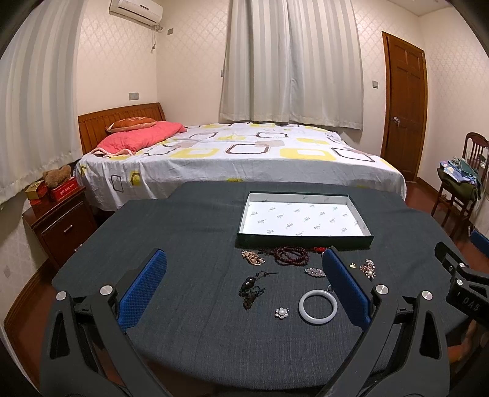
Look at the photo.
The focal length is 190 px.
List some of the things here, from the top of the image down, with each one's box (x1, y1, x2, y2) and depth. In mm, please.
red pillow: [105, 117, 156, 133]; 1243 mm
red pillow: [91, 121, 186, 157]; 1112 mm
silver hair clip: [304, 268, 325, 277]; 330 mm
black beaded pendant necklace: [238, 271, 278, 310]; 310 mm
white bangle bracelet: [298, 290, 337, 325]; 249 mm
pearl brooch: [275, 307, 289, 319]; 264 mm

